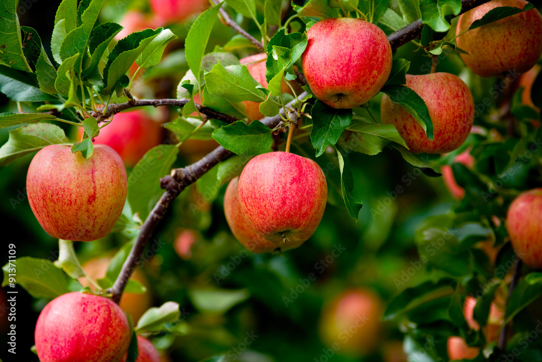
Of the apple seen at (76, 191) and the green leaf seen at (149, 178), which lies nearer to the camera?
The apple is closer to the camera.
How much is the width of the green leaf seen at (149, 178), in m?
Somewhere near 0.032 m.
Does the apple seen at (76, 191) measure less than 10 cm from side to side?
yes
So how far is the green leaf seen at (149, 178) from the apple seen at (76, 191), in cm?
Roughly 12.6 cm.
